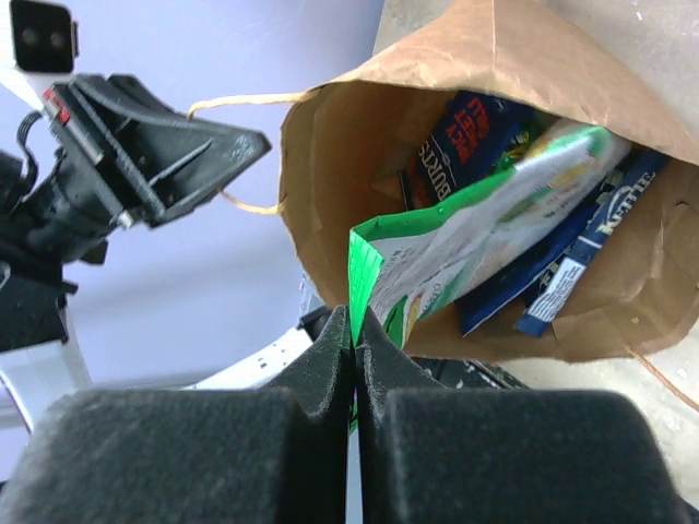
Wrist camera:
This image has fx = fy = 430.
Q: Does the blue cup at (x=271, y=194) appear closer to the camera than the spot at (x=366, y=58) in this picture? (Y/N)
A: blue cup not visible
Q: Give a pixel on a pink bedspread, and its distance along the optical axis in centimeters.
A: can't see any pink bedspread
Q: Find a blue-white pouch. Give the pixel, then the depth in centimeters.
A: (x=590, y=246), 30.3 cm
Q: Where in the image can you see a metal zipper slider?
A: not in the image
